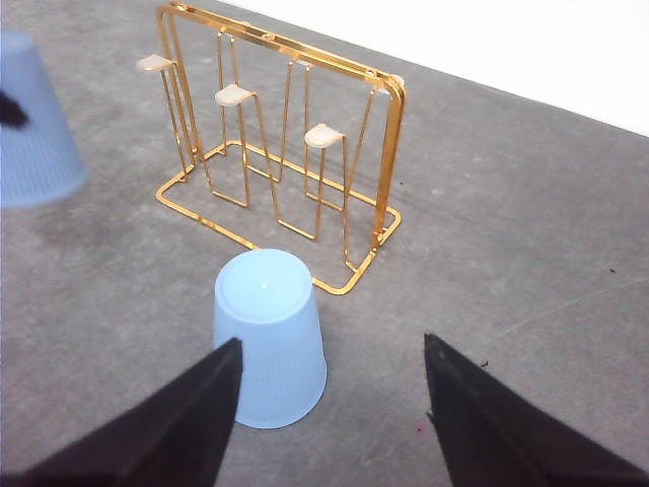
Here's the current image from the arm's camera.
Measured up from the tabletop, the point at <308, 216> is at 0.000 m.
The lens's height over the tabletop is 0.320 m.
